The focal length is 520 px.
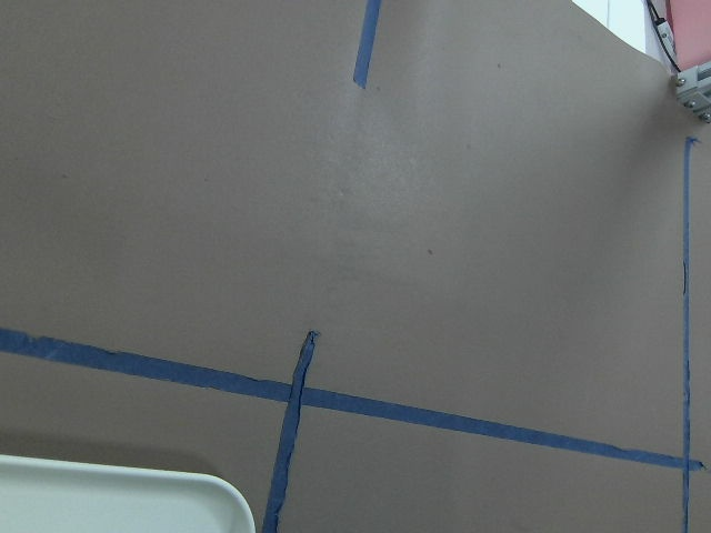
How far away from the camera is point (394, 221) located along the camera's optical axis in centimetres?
34.6

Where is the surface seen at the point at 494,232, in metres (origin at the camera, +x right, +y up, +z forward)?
(0.105, 0.028, 0.392)

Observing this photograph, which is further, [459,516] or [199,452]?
[459,516]

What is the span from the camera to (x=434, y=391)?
343 millimetres

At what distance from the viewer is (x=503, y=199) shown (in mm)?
402

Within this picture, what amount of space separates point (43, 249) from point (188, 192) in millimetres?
74

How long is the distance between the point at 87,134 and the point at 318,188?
128mm

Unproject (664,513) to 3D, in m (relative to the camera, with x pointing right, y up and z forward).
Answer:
(0.270, -0.214, 0.449)

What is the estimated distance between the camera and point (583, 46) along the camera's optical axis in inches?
19.13

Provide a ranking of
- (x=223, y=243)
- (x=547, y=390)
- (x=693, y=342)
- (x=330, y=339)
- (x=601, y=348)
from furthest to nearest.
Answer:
(x=693, y=342), (x=601, y=348), (x=547, y=390), (x=330, y=339), (x=223, y=243)

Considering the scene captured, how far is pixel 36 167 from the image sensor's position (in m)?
0.244

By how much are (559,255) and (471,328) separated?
0.117 meters

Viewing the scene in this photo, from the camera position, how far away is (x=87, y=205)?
253 millimetres

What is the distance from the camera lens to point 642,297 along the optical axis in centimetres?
47.8

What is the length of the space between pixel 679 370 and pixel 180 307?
464mm

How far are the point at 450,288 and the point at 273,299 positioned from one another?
0.433ft

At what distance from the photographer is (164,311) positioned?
0.866 feet

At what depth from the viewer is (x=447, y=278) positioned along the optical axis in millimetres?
362

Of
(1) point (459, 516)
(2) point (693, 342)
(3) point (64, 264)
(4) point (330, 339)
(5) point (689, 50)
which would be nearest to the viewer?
(3) point (64, 264)

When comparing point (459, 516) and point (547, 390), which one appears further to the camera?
point (547, 390)

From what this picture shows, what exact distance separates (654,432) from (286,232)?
38.2 centimetres

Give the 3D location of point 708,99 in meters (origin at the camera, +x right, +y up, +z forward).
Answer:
(0.372, 0.180, 0.542)

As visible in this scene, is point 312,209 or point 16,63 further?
point 312,209
